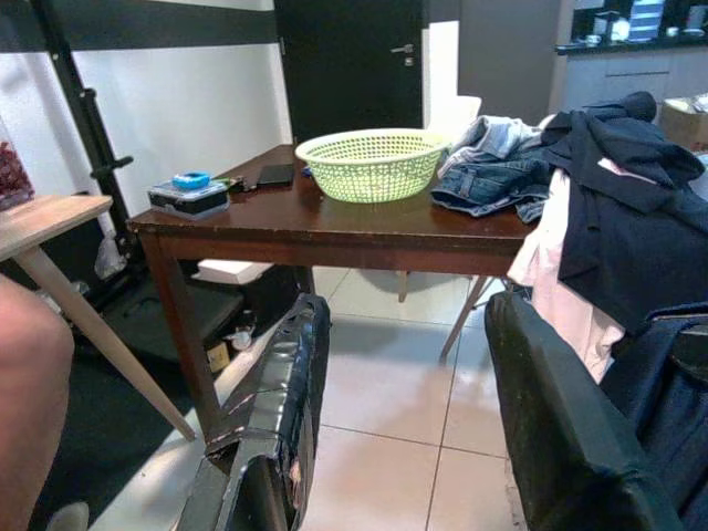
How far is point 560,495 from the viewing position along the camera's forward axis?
66 millimetres

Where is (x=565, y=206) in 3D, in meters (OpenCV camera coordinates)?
(0.271, -0.075, 0.580)

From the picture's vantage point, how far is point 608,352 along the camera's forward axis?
0.560 metres

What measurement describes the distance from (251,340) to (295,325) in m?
1.297

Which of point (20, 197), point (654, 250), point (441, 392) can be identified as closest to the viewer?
point (654, 250)

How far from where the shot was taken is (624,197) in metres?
0.542

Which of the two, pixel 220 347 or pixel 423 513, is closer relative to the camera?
pixel 423 513

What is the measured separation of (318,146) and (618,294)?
61.3 cm

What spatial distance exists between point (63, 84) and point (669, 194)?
5.378 ft

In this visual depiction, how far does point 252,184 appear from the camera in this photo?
2.931 ft

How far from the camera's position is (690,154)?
572mm

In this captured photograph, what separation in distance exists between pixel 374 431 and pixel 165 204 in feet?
2.125

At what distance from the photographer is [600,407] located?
6.8 centimetres

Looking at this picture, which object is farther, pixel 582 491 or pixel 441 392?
pixel 441 392

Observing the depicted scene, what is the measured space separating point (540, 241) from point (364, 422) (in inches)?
25.43

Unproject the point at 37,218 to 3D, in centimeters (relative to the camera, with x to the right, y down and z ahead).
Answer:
(-51.9, -7.5, 72.8)

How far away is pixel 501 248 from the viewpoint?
1.992 ft

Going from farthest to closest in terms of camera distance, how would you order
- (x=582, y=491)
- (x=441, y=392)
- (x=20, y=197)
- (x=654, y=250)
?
(x=441, y=392), (x=20, y=197), (x=654, y=250), (x=582, y=491)

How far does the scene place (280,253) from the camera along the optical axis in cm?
74.9

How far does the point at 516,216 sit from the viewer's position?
66.3 centimetres

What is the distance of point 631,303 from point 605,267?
50 millimetres

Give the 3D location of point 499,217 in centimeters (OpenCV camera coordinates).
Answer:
(21.2, -7.0, 66.7)

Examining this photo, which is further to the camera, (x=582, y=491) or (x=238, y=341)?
(x=238, y=341)
